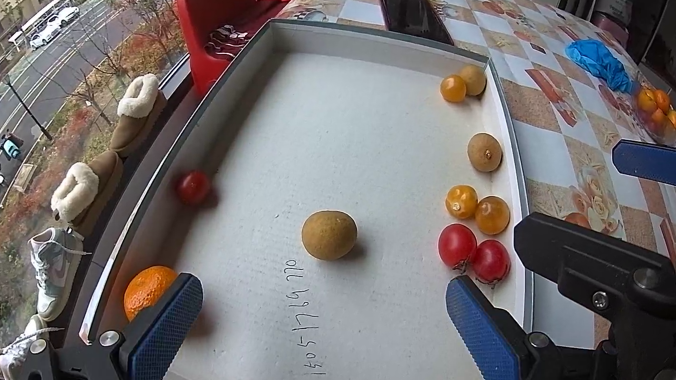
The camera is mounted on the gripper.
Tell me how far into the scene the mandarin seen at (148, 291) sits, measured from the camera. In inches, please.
Around 4.6 in.

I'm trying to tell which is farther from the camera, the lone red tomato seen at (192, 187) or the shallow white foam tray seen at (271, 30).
The shallow white foam tray.

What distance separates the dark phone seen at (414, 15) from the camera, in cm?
Around 30.9 cm.

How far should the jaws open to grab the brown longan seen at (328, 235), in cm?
Around 2.8 cm.

